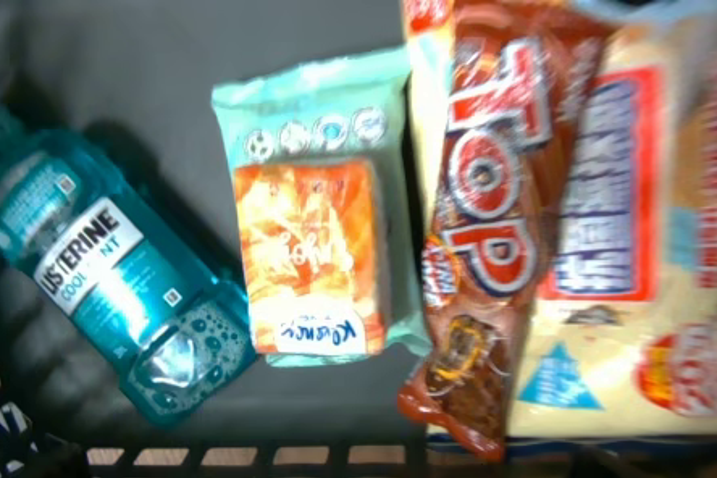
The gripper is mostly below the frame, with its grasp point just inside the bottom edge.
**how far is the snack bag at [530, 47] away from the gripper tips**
About 159mm

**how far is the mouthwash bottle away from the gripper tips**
About 177mm

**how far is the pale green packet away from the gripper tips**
About 155mm

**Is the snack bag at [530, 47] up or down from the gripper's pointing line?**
Up

